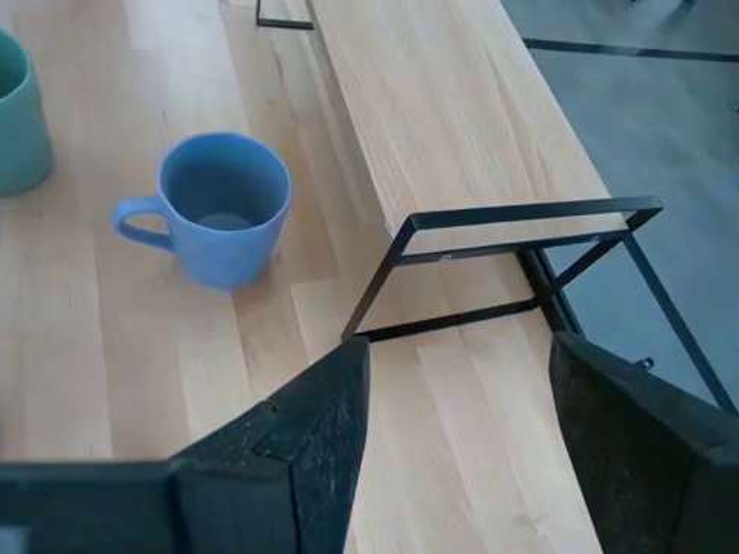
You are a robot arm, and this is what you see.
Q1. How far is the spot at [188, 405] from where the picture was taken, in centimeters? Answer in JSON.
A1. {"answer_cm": 36.9}

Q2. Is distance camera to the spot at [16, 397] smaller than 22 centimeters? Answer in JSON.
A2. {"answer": false}

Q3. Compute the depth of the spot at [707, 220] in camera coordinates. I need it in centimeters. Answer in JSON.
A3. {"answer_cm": 215.7}

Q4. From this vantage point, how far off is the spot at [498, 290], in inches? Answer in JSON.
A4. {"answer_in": 19.4}

